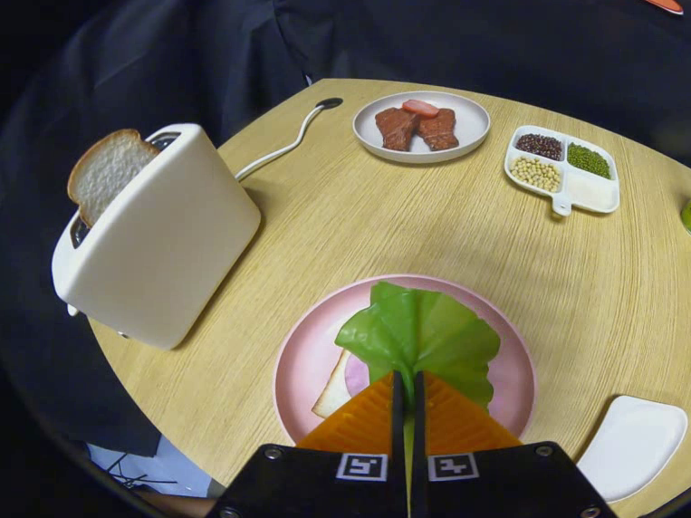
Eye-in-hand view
What depth does the camera see the toaster seen at (162, 235) at? Roughly is fine. Use a full sentence. The depth of the toaster seen at (162, 235) is 9 inches.
How far does the pink plate seen at (302, 353) lie from the point of view of this shot? Roughly is fine. Use a full sentence. Along the camera's viewing axis, the pink plate seen at (302, 353) is 10 inches out.
depth of the worktop seen at (601, 281)
Roughly is fine. Use a full sentence. The estimated depth of the worktop seen at (601, 281) from the camera is 8 inches.
Is pixel (395, 259) more distant from the camera than 22 inches? Answer yes or no. no
Can you tell how far the bread slice seen at (334, 389) is from the camera? Roughly is fine. Use a full sentence. The distance from the camera to the bread slice seen at (334, 389) is 8 inches.
From this vantage point, how far off is the leafy greens seen at (420, 337)? Roughly is fine. Use a full sentence. Along the camera's viewing axis, the leafy greens seen at (420, 337) is 6 inches out.
which is nearer, pixel (445, 276) or pixel (259, 266)
Use a full sentence. Pixel (445, 276) and pixel (259, 266) differ in depth, and the closer of them is pixel (445, 276).
